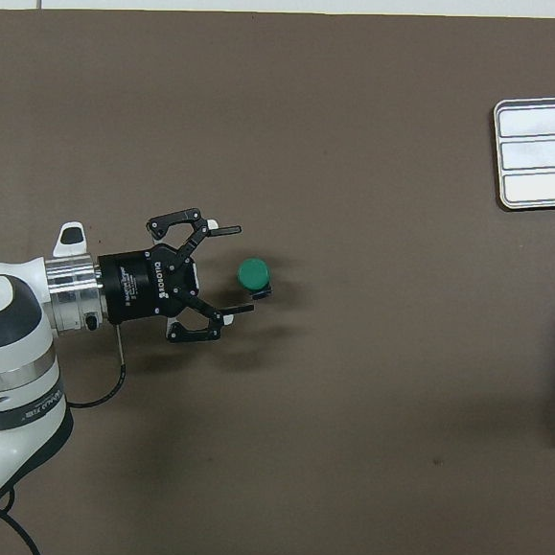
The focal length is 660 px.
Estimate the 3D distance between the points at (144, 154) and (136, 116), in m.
0.054
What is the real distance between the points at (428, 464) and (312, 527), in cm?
16.8
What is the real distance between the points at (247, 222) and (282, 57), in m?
0.232
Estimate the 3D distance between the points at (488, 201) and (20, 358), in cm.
59.6
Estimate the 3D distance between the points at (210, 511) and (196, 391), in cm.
15.2
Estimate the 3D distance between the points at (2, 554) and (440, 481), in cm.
55.5
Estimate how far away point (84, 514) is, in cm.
82.9
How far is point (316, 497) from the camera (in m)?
0.837
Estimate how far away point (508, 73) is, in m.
0.880
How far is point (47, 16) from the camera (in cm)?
88.0
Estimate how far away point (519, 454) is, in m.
0.841
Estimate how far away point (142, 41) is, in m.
0.882
